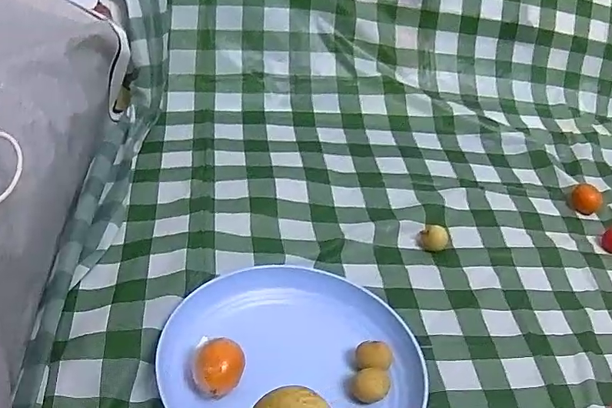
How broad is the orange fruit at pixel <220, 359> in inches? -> Approx. 1.4 in
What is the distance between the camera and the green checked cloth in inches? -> Approx. 26.8 in
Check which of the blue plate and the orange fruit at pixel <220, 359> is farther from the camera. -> The blue plate
